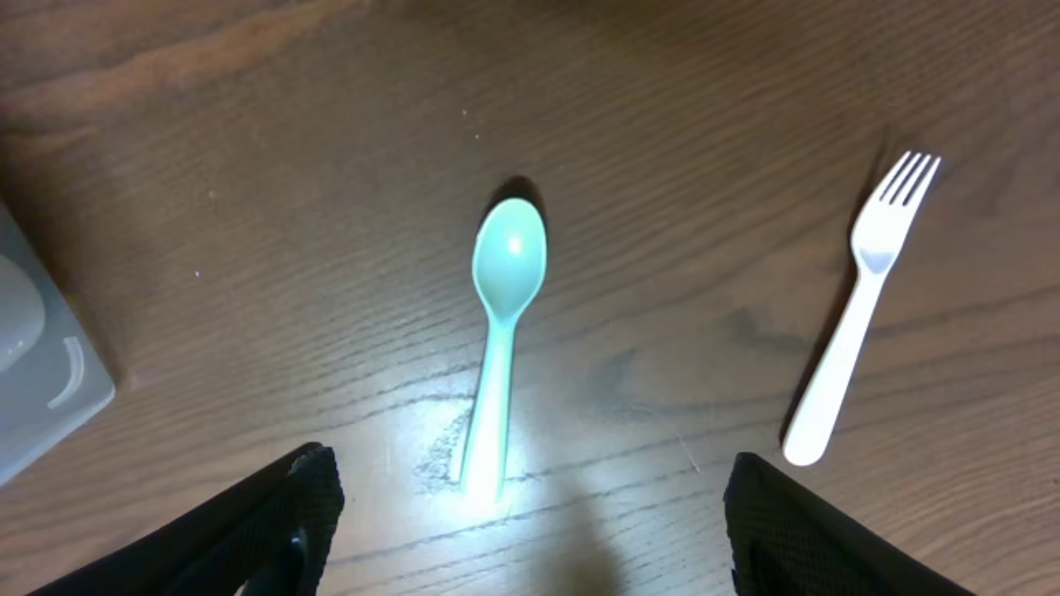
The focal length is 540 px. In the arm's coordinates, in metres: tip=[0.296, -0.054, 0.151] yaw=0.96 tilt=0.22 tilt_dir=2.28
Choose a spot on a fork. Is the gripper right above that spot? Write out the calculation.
Fork: at (885, 221)
Going straight down, the gripper lands at: (507, 300)
Error right in the picture ≈ 0.172 m
Error up in the picture ≈ 0.036 m
Picture right, in the arm's axes = (cos(yaw), sin(yaw)) = (cos(0.96), sin(0.96)) = (0.574, 0.819)
Picture up, in the arm's axes = (-sin(yaw), cos(yaw)) = (-0.819, 0.574)
Move = error right × picture right + error up × picture up = 0.172 × (0.574, 0.819) + 0.036 × (-0.819, 0.574) = (0.069, 0.162) m
Goal = tip + move = (0.296, -0.054) + (0.069, 0.162) = (0.365, 0.108) m
Length of the move = √(0.069² + 0.162²) = 0.176 m
Lined up (within 0.02 m)? 0.176 ≥ 0.02, so no
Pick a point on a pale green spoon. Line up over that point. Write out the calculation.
Pale green spoon: at (509, 259)
Going straight down, the gripper lands at: (507, 300)
Error right in the picture ≈ 0.000 m
Error up in the picture ≈ 0.019 m
Picture right, in the arm's axes = (cos(yaw), sin(yaw)) = (cos(0.96), sin(0.96)) = (0.574, 0.819)
Picture up, in the arm's axes = (-sin(yaw), cos(yaw)) = (-0.819, 0.574)
Move = error right × picture right + error up × picture up = 0.000 × (0.574, 0.819) + 0.019 × (-0.819, 0.574) = (-0.016, 0.011) m
Goal = tip + move = (0.296, -0.054) + (-0.016, 0.011) = (0.280, -0.043) m
Length of the move = √((-0.016)² + 0.011²) = 0.019 m
Lined up before moving (within 0.02 m)? 0.019 < 0.02, so yes
